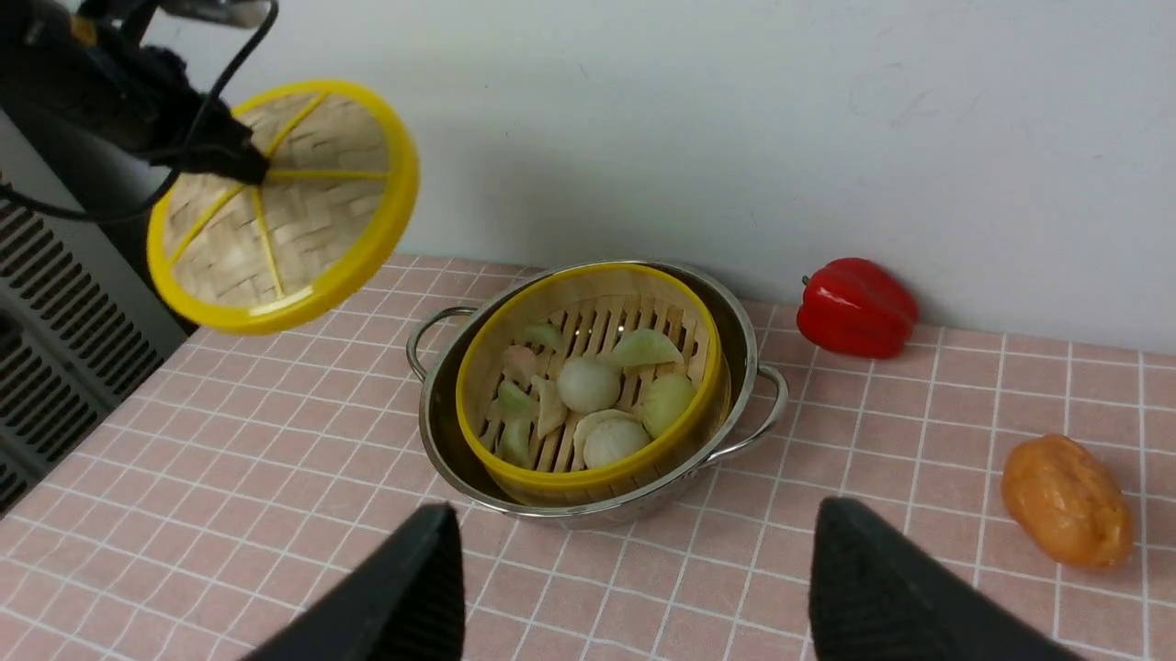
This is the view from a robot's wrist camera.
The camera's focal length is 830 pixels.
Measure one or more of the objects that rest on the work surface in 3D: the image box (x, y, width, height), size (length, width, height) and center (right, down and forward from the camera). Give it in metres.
- metal pot: [406, 261, 382, 269]; [0.279, 0.214, 0.075]; [0.012, 0.069, 0.681] m
- red bell pepper: [797, 258, 122, 101]; [0.091, 0.056, 0.069]; [0.225, -0.013, 0.691] m

